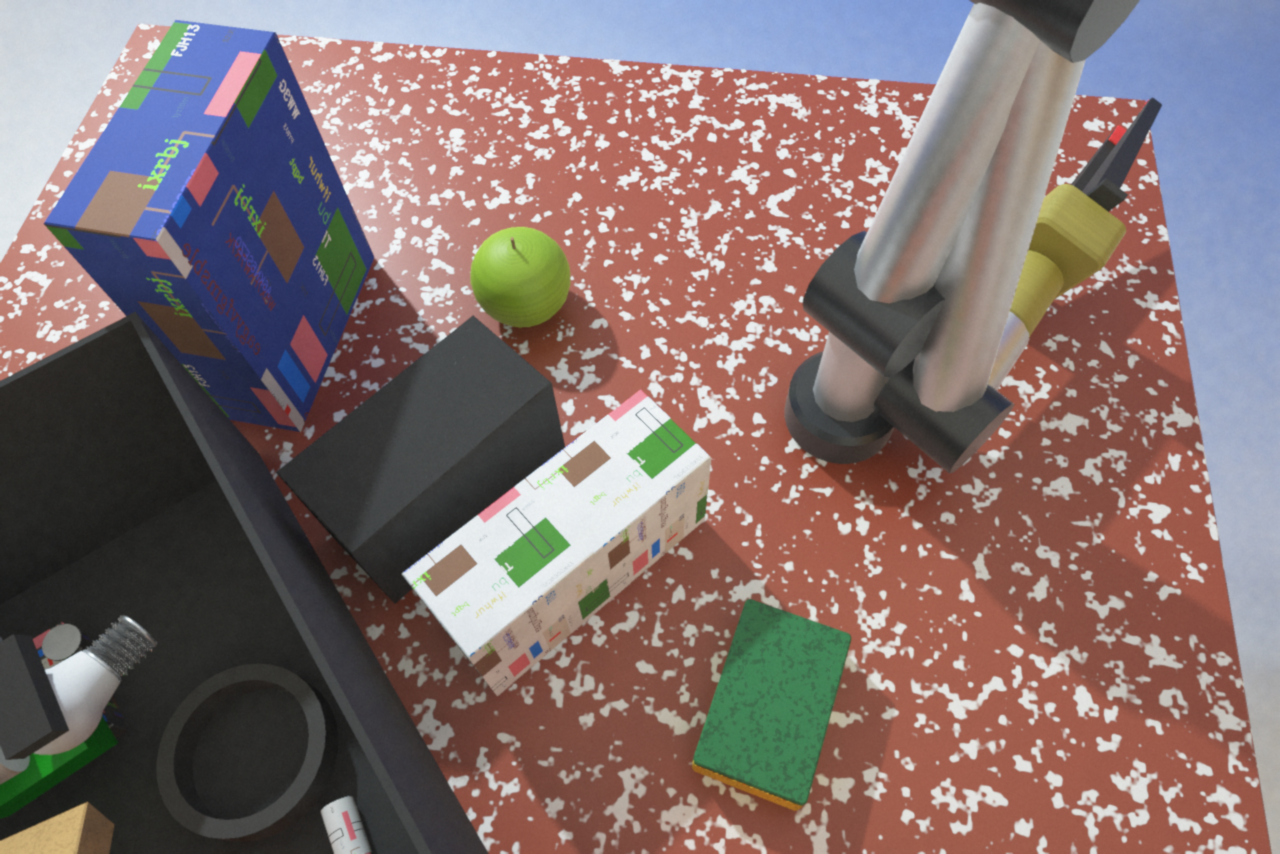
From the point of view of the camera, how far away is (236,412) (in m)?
0.639

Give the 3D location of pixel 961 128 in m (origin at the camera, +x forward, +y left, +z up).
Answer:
(0.413, -0.144, 0.134)

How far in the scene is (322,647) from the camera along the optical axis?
1.350 feet

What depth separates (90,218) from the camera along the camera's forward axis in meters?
0.472

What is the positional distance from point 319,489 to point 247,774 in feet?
0.572

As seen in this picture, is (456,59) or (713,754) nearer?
(713,754)

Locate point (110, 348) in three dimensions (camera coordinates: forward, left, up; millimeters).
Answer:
(494, 284, 42)

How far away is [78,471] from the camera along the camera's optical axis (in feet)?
1.790

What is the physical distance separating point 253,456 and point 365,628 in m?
0.135

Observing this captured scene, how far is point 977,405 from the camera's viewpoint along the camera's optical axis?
0.546 m

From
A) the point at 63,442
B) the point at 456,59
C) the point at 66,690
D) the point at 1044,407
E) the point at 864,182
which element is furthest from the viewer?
the point at 456,59

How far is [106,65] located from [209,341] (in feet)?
4.933

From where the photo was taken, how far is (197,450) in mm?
594

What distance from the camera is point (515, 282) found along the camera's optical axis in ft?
2.073

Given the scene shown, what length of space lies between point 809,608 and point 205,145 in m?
0.440

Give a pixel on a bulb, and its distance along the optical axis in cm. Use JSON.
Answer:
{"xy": [94, 680], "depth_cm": 47.5}

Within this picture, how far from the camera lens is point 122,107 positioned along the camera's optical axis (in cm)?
50.9

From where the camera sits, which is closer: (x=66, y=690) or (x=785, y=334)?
(x=66, y=690)

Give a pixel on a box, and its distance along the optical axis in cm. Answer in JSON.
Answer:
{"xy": [428, 453], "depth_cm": 53.4}
